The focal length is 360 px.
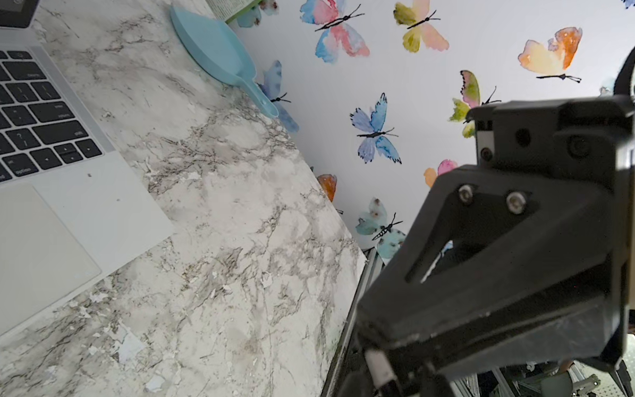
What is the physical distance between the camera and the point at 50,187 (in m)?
0.344

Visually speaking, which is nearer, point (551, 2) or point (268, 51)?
point (551, 2)

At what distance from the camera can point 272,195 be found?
61.2 centimetres

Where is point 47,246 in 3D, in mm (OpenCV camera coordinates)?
(-198, 34, 323)

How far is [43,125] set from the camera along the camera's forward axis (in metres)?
0.363

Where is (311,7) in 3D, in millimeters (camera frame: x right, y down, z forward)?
(-6, -354, 715)

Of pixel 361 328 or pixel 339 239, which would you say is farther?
pixel 339 239

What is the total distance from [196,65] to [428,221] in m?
0.566

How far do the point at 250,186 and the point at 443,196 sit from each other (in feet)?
1.566

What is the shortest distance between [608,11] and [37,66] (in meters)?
0.800

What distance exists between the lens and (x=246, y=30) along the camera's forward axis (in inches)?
30.49

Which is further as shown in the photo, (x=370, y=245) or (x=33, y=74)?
(x=370, y=245)

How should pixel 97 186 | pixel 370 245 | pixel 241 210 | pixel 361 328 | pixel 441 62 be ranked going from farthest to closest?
pixel 370 245
pixel 441 62
pixel 241 210
pixel 97 186
pixel 361 328

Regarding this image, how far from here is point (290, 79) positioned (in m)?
0.778

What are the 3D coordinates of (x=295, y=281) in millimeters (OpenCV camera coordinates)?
(-28, 117, 560)

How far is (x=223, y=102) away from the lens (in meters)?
0.613

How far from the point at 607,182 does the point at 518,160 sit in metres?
0.031

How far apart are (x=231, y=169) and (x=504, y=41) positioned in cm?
52.9

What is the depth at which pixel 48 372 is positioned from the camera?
297 mm

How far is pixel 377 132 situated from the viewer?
755mm

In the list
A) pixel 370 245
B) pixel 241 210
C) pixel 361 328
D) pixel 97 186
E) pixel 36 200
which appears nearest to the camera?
pixel 361 328

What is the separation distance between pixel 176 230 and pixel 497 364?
1.302ft

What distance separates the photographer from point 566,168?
0.314ft
